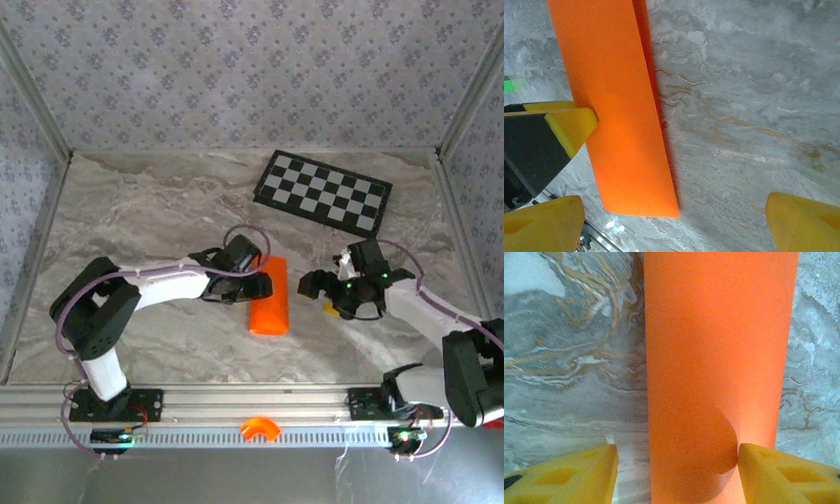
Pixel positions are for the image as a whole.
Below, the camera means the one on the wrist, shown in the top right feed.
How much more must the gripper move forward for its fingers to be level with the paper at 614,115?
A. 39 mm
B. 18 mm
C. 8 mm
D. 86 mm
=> D. 86 mm
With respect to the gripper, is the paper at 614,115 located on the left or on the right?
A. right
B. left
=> B. left
